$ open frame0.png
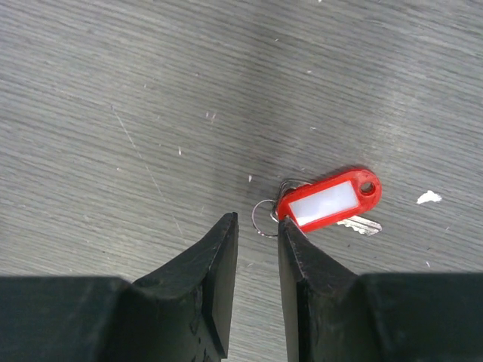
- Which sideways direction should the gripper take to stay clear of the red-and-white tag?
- Left.
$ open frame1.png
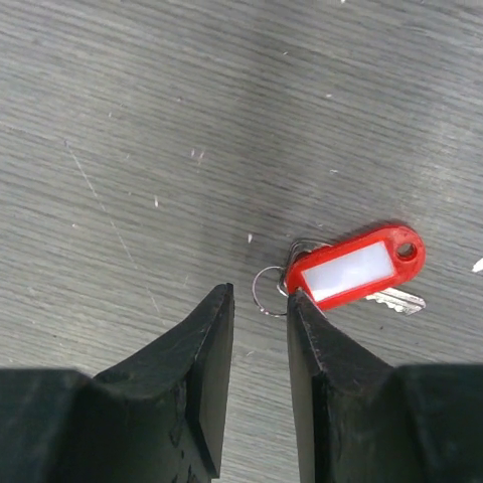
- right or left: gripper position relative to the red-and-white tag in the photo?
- Left.
